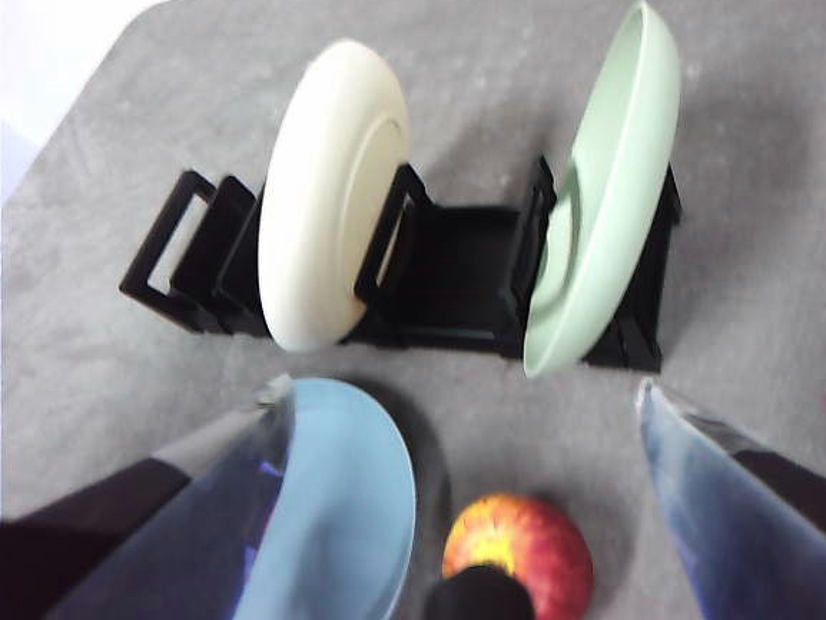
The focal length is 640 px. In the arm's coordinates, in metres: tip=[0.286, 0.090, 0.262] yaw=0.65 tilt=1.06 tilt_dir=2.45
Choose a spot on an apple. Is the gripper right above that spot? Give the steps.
Apple: at (520, 534)
Spot straight below the gripper: (648, 612)
Offset right in the picture ~ -0.046 m
Offset up in the picture ~ 0.025 m
Picture right, in the arm's axes = (cos(yaw), sin(yaw)) = (cos(0.65), sin(0.65)) = (0.796, 0.605)
Picture up, in the arm's axes = (-sin(yaw), cos(yaw)) = (-0.605, 0.796)
Move = offset right * picture right + offset up * picture up = -0.046 * (0.796, 0.605) + 0.025 * (-0.605, 0.796) = (-0.052, -0.008) m
Goal = tip + move = (0.286, 0.090) + (-0.052, -0.008) = (0.234, 0.082) m
Distance to move = sqrt((-0.052)**2 + (-0.008)**2) = 0.053 m
Lined up (within 0.02 m)? 0.053 >= 0.02, so no
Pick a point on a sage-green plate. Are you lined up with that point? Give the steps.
Sage-green plate: at (599, 225)
Spot straight below the gripper: (648, 612)
Offset right in the picture ~ 0.022 m, ignoring height (the point only appears left of the landing spot because of the viewpoint)
Offset up in the picture ~ 0.106 m
Picture right, in the arm's axes = (cos(yaw), sin(yaw)) = (cos(0.65), sin(0.65)) = (0.796, 0.605)
Picture up, in the arm's axes = (-sin(yaw), cos(yaw)) = (-0.605, 0.796)
Move = offset right * picture right + offset up * picture up = 0.022 * (0.796, 0.605) + 0.106 * (-0.605, 0.796) = (-0.047, 0.098) m
Goal = tip + move = (0.286, 0.090) + (-0.047, 0.098) = (0.239, 0.188) m
Distance to move = sqrt((-0.047)**2 + 0.098**2) = 0.109 m
Lined up (within 0.02 m)? 0.109 >= 0.02, so no
